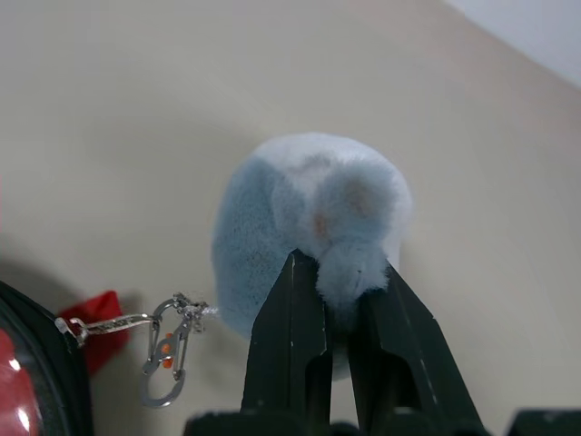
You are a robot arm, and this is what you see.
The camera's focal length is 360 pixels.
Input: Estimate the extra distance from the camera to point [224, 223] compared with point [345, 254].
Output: Approximately 4.3 centimetres
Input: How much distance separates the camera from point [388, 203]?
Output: Approximately 7.2 centimetres
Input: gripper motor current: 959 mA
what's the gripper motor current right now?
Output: it's reading 959 mA.
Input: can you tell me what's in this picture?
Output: a black gripper is holding a fuzzy blue and white plush with a metal clip attached, on a pale surface next to a shiny red and black item.
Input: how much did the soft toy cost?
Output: can't tell from a photo
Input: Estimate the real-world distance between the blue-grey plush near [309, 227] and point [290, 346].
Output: Approximately 2.6 centimetres
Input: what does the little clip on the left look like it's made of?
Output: it looks like shiny silver metal.
